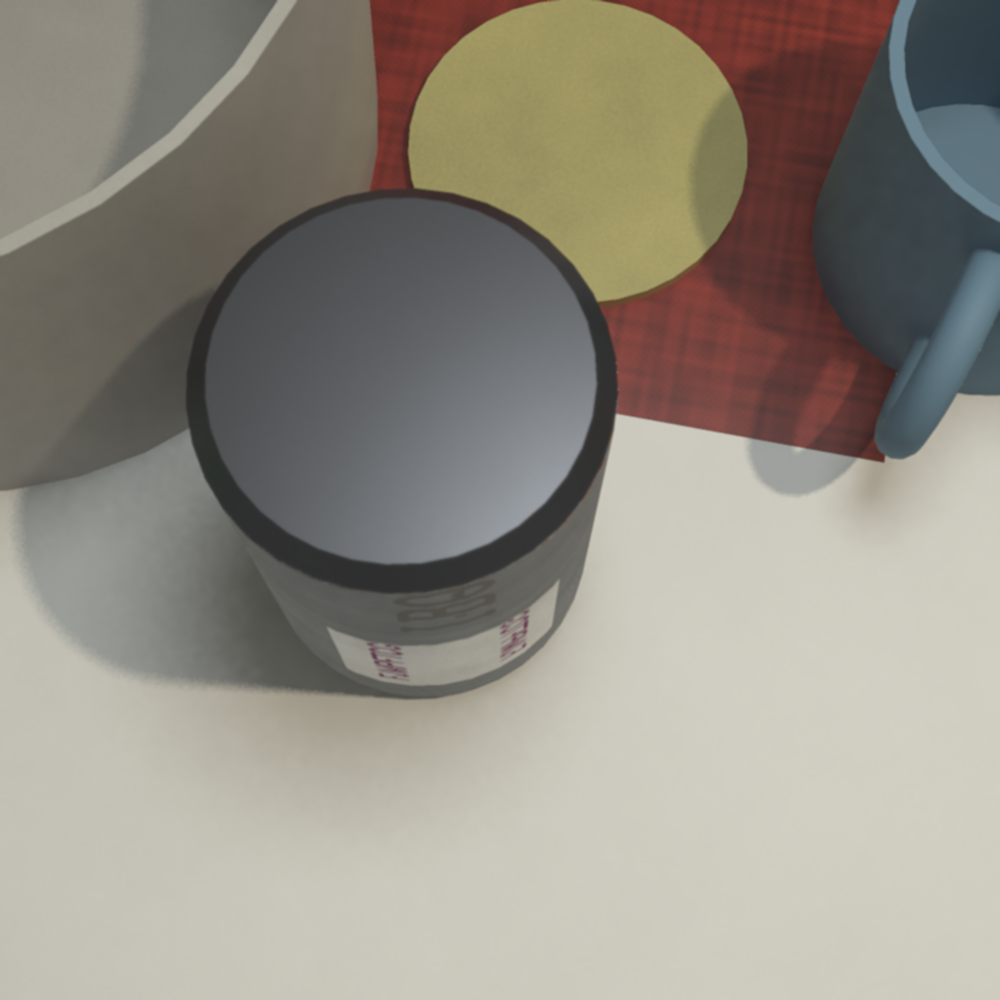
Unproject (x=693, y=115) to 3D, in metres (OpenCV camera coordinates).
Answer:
(0.049, -0.097, 0.400)

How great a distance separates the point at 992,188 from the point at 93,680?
249mm

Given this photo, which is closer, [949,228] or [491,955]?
[949,228]

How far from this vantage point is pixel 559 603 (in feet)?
1.089

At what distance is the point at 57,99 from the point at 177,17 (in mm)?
38

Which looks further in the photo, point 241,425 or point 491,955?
point 491,955

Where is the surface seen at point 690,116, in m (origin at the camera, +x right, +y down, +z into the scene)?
(0.048, -0.097, 0.399)

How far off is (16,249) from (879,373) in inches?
8.26

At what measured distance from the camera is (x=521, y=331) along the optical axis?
0.881 ft

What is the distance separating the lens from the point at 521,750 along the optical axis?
35.8cm

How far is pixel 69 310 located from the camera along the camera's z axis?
296 mm

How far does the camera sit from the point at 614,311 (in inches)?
15.30

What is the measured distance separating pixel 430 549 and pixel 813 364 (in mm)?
160

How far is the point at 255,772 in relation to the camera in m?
0.356

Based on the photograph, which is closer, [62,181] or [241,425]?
[241,425]

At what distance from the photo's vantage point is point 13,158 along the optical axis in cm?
39.6

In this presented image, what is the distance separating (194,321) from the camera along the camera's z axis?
333 millimetres
